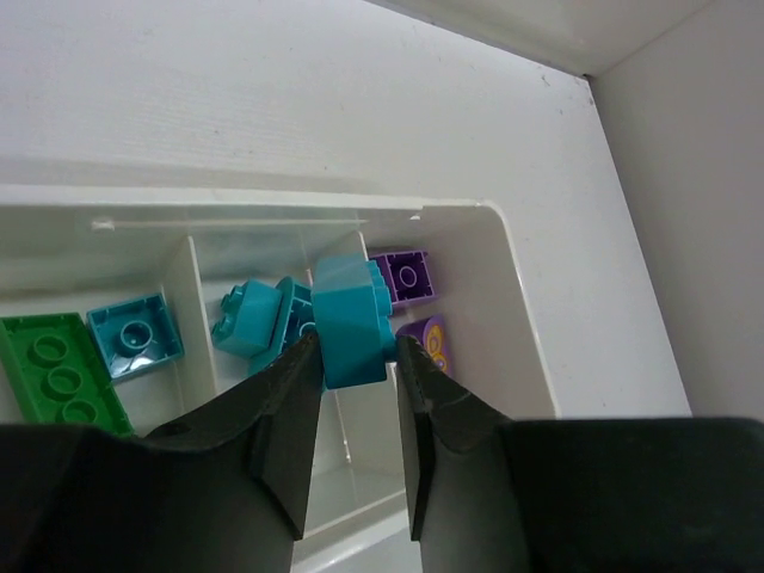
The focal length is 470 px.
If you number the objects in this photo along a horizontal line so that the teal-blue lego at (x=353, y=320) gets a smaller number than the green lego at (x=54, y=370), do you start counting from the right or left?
Right
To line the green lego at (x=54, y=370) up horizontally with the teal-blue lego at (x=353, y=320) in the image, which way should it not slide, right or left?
Left
